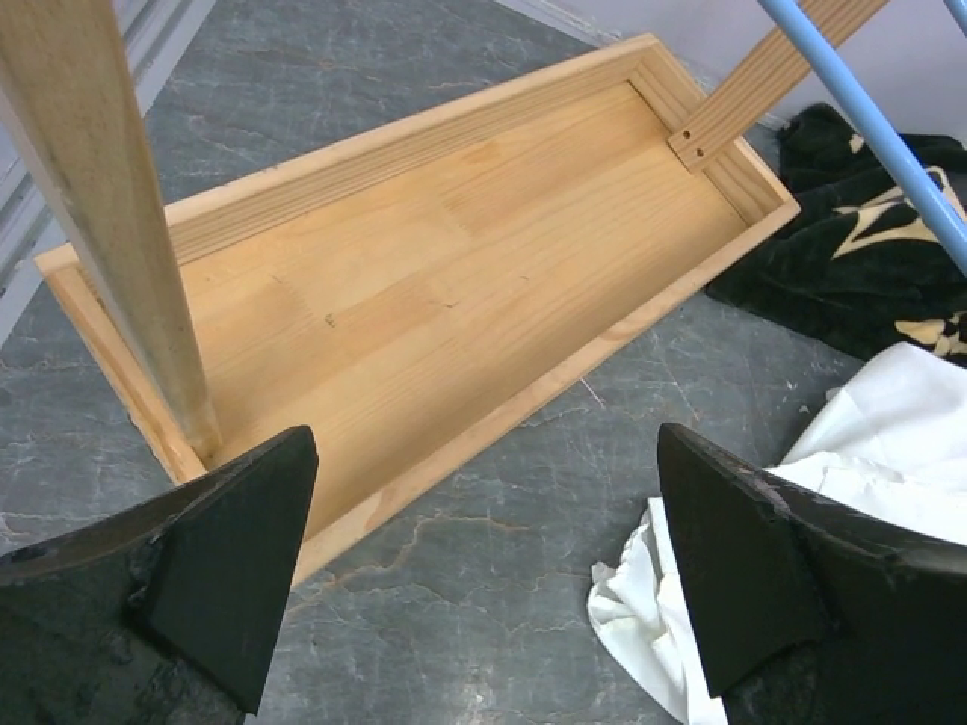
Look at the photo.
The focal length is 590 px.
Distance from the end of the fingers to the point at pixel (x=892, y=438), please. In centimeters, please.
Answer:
44.0 centimeters
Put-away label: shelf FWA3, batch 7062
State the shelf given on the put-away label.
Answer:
FWA3
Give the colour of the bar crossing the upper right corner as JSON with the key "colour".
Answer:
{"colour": "blue"}
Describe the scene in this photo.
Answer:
A shallow wooden tray-like frame with upright wooden posts sits on or just above a dark grey, marbled surface. White fabric and a dark patterned fabric lie on the right, and a blue bar crosses the upper right corner. Two dark gripper fingers reach in from the bottom of the view.
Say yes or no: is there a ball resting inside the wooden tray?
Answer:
No, it's empty.
